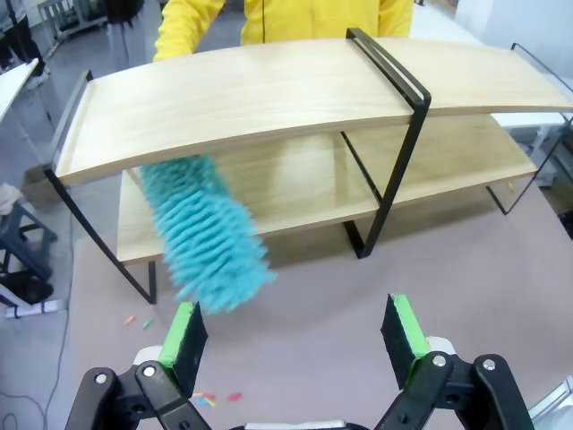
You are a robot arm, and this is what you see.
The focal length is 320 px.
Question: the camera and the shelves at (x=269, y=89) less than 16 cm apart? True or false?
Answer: False

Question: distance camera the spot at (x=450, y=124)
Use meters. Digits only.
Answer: 0.607

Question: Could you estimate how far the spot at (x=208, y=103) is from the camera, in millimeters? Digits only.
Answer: 335

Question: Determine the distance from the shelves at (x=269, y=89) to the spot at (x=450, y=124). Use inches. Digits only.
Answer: 17.8

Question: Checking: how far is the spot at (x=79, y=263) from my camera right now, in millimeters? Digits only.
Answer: 593

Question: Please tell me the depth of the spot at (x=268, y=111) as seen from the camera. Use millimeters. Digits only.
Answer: 326

